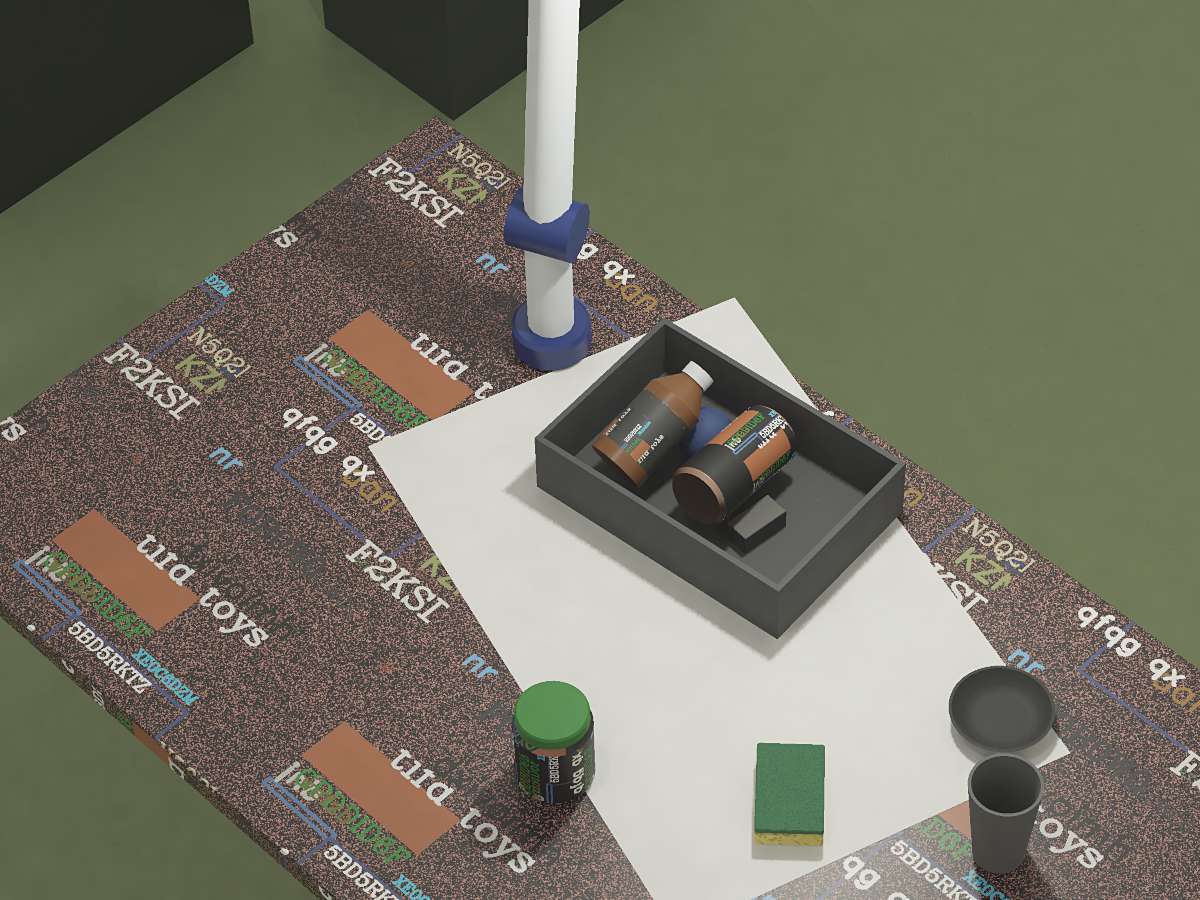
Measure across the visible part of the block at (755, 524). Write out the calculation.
Real size ≈ 5.9 cm
Edges: (731, 541), (780, 507)
Apparent size = √((780 - 731)² + (541 - 507)²) = 60 px
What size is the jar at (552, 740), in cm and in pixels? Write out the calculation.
Real size ≈ 11.5 cm
Edges: (551, 681), (555, 802)
Apparent size = √((555 - 551)² + (802 - 681)²) = 121 px
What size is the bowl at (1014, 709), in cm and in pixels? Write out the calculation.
Real size ≈ 9.9 cm
Edges: (948, 709), (1054, 709)
Apparent size = 1054 - 948 = 106 px
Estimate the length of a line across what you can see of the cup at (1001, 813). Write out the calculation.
Real size ≈ 5.9 cm
Edges: (970, 813), (1036, 813)
Apparent size = 1036 - 970 = 66 px
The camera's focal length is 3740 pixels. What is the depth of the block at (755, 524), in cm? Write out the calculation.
Distance from the camera = focal length · real size / apparent size = 3740 · 5.9 / 60 = 367.8 cm
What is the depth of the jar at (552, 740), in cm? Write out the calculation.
Distance from the camera = focal length · real size / apparent size = 3740 · 11.5 / 121 = 355.5 cm
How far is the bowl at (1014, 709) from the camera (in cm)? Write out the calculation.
Distance from the camera = focal length · real size / apparent size = 3740 · 9.9 / 106 = 349.3 cm
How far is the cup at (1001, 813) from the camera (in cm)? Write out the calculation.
Distance from the camera = focal length · real size / apparent size = 3740 · 5.9 / 66 = 334.3 cm
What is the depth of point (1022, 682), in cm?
351.2
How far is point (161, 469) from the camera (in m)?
3.71
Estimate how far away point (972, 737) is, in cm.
347.6
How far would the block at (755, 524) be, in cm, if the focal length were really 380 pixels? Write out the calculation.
Distance from the camera = focal length · real size / apparent size = 380 · 5.9 / 60 = 37.4 cm
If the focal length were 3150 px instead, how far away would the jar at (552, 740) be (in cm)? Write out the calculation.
Distance from the camera = focal length · real size / apparent size = 3150 · 11.5 / 121 = 299.4 cm
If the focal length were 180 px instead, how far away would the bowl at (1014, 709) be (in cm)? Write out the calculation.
Distance from the camera = focal length · real size / apparent size = 180 · 9.9 / 106 = 16.8 cm
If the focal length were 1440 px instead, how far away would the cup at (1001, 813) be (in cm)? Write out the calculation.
Distance from the camera = focal length · real size / apparent size = 1440 · 5.9 / 66 = 128.7 cm
